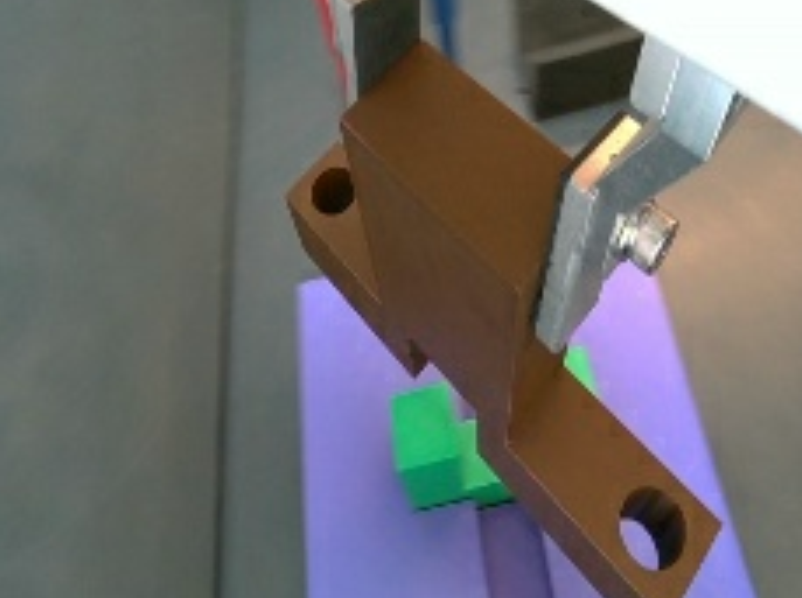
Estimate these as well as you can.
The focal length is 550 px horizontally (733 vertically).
Teleop here, how wide is the green block at (429, 442) so I can set the jaws?
a: 5.2 centimeters b: 1.4 centimeters c: 2.2 centimeters d: 3.4 centimeters
d: 3.4 centimeters
How far does the green block at (429, 442) lie from the point of view of this shot?
a: 54.8 centimeters b: 112.4 centimeters c: 26.7 centimeters
c: 26.7 centimeters
